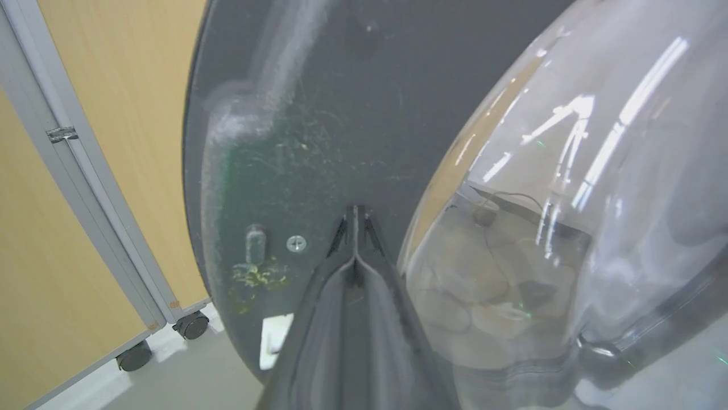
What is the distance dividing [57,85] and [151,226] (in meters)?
0.29

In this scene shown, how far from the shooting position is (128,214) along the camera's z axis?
534mm

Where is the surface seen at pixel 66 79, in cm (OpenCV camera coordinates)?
(-46.8, -19.1, 41.6)

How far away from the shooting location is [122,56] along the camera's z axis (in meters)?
0.45

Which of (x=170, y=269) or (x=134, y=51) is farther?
(x=170, y=269)

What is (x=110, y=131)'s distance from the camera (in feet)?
1.55

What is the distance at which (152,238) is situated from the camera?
57.1 cm

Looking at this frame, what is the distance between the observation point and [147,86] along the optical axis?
1.574 ft

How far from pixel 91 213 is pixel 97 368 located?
1.211 ft

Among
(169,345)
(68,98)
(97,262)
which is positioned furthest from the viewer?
(169,345)

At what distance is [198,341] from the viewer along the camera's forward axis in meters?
0.67

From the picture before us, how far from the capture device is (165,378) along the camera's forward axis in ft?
1.94

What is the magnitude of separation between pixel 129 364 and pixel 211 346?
0.19 meters

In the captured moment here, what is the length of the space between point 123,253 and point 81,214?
0.357 feet

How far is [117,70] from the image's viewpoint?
1.472 ft

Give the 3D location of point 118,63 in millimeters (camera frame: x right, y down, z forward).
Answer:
(-405, -227, 446)

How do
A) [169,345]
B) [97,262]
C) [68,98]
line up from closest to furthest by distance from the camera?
[68,98] < [97,262] < [169,345]

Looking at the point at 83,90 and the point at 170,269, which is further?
the point at 170,269

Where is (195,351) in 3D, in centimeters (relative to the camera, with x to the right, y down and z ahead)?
(-38.9, 36.2, 64.4)

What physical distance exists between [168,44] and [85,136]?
0.21 m

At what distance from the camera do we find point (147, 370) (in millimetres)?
610

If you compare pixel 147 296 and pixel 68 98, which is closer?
pixel 68 98

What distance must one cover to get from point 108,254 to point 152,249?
0.241 ft
